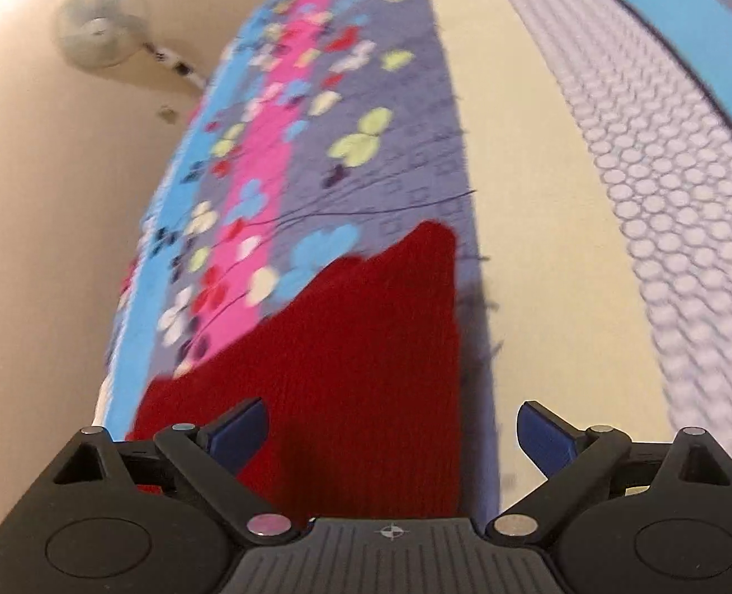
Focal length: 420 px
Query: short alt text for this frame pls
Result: Red cloth on colorful patterned fabric, gripper below
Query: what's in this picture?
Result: A dark gripper faces a piece of red cloth lying on fabric with floral, plain cream and honeycomb-like patterned stripes, with a pale fan near a beige wall in the background.
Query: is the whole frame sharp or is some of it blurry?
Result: partly blurry, soft background
Query: Is the spot at pixel x=529, y=78 at a shallower depth than the spot at pixel x=209, y=223? Reply YES or NO.
Result: YES
Query: What's the spatial distance between the spot at pixel x=529, y=78 and the point located at x=101, y=32?
Result: 1704 mm
Query: At what distance from the camera does the spot at pixel x=131, y=155 appear?
Result: 1488 mm
Query: Check which of the spot at pixel x=132, y=312 and the point located at x=101, y=32 is farther from the camera.
Result: the point located at x=101, y=32
